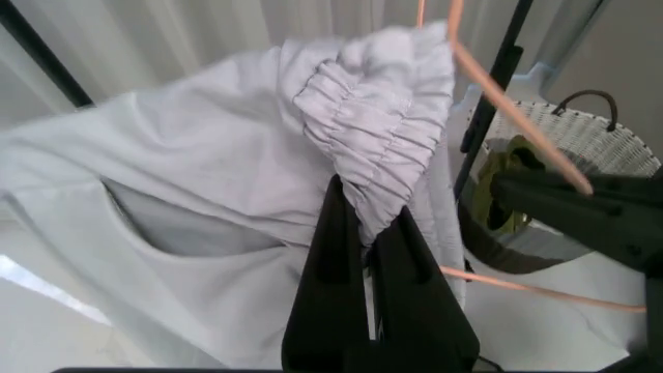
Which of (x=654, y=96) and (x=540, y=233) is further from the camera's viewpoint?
(x=654, y=96)

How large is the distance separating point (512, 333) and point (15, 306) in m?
1.669

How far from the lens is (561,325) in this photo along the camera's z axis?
1038 mm

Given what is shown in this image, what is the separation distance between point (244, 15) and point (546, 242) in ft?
3.544

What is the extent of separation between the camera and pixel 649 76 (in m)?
1.200

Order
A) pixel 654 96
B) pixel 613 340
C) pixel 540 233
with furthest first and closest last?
pixel 654 96 → pixel 613 340 → pixel 540 233

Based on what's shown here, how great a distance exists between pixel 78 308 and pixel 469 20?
175.4cm

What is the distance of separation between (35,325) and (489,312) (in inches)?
59.27

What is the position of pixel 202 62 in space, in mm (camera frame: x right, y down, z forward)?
(-403, -398, 1050)

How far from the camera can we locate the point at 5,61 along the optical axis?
86.5 centimetres

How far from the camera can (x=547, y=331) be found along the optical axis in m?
1.031

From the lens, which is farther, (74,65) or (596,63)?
(596,63)

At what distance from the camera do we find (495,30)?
4.398ft

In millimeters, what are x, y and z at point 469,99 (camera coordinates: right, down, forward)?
(645, -412, 1550)

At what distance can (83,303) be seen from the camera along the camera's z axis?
45.24 inches

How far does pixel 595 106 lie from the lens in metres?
1.392

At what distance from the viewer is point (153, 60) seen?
3.298ft

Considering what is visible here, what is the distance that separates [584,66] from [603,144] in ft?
2.260

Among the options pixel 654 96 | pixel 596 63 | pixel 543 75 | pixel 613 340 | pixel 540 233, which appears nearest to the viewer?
pixel 540 233

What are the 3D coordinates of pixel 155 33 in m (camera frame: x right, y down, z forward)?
(-0.503, -0.447, 0.954)

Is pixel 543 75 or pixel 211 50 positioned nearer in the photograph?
pixel 211 50

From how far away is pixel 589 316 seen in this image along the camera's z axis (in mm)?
1049

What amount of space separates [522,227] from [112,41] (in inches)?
48.74
